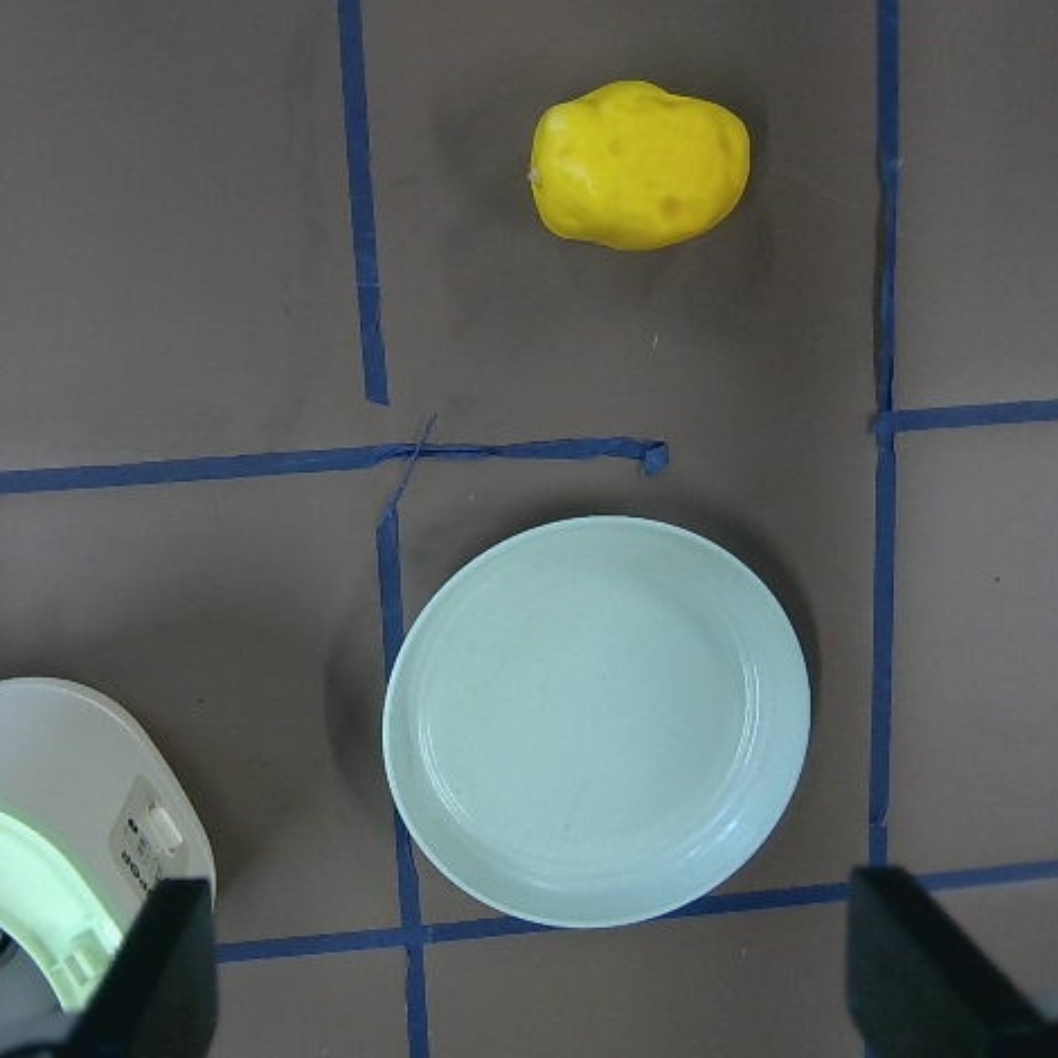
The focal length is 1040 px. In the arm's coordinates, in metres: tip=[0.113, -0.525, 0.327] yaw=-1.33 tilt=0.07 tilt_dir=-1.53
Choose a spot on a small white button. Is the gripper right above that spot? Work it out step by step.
Small white button: at (156, 829)
Spot straight below the gripper: (425, 567)
Offset right in the picture: about -0.111 m
Offset up in the picture: about -0.088 m
Picture right, in the arm's axes = (cos(yaw), sin(yaw)) = (cos(-1.33), sin(-1.33)) = (0.238, -0.971)
Picture up, in the arm's axes = (-sin(yaw), cos(yaw)) = (0.971, 0.238)
Move = offset right * picture right + offset up * picture up = -0.111 * (0.238, -0.971) + (-0.088) * (0.971, 0.238) = (-0.112, 0.087) m
New position = tip + move = (0.113, -0.525) + (-0.112, 0.087) = (0.001, -0.438) m
Length of the move = sqrt((-0.112)^2 + 0.087^2) = 0.142 m
Lined up (within 0.02 m)? 0.142 >= 0.02, so no
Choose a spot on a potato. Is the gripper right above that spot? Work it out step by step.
Potato: at (642, 163)
Spot straight below the gripper: (425, 567)
Offset right in the picture: about 0.087 m
Offset up in the picture: about 0.169 m
Picture right, in the arm's axes = (cos(yaw), sin(yaw)) = (cos(-1.33), sin(-1.33)) = (0.238, -0.971)
Picture up, in the arm's axes = (-sin(yaw), cos(yaw)) = (0.971, 0.238)
Move = offset right * picture right + offset up * picture up = 0.087 * (0.238, -0.971) + 0.169 * (0.971, 0.238) = (0.185, -0.044) m
New position = tip + move = (0.113, -0.525) + (0.185, -0.044) = (0.298, -0.569) m
Length of the move = sqrt(0.185^2 + (-0.044)^2) = 0.190 m
Lined up (within 0.02 m)? 0.190 >= 0.02, so no
